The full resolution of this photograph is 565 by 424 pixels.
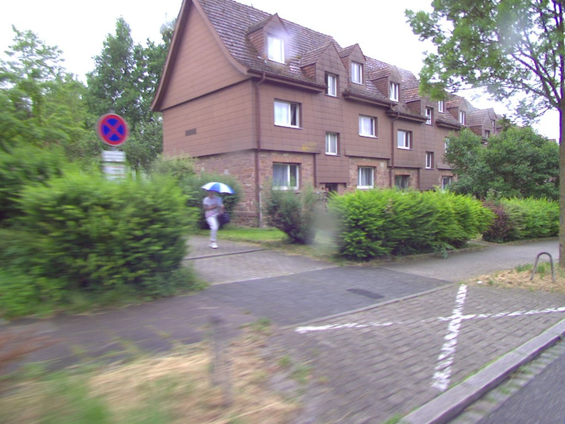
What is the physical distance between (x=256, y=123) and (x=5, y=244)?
11.8 meters

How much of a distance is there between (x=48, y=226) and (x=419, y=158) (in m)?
23.4

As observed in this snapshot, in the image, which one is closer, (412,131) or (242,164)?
(242,164)

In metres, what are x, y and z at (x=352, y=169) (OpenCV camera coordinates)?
(3.62, -2.15, 20.93)

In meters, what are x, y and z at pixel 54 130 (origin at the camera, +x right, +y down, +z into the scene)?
(-7.11, -2.44, 12.25)

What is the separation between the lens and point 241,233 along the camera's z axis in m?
13.4

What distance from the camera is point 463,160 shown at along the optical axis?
74.7ft

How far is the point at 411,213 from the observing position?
10133 mm

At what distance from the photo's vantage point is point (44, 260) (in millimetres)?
5113

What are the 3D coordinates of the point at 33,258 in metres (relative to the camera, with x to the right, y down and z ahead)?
(-3.59, 0.64, 5.67)

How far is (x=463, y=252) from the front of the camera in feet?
39.3

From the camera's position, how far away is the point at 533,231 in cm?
1703

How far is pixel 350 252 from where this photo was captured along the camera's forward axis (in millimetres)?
9272

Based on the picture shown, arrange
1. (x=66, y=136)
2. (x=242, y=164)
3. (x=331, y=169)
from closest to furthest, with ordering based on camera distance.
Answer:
(x=66, y=136) < (x=242, y=164) < (x=331, y=169)

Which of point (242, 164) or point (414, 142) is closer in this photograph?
point (242, 164)

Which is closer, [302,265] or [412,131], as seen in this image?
[302,265]

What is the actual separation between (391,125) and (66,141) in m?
17.0

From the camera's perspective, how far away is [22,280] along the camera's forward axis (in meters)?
4.90

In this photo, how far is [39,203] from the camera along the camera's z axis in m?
4.99

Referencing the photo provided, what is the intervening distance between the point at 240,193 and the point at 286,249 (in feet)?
17.2

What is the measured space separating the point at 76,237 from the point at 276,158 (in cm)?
1262

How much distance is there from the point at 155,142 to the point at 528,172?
23006 millimetres

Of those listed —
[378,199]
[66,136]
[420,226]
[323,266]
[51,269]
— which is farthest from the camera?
[66,136]
